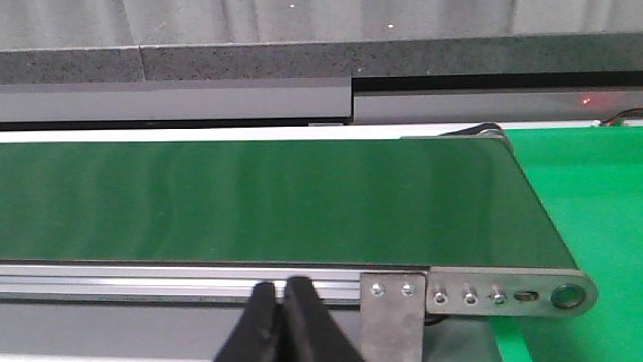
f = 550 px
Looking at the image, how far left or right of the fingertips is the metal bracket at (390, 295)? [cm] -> Estimate: 5.6 centimeters to the right.
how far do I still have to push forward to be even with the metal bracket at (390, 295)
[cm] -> 14.7 centimeters more.
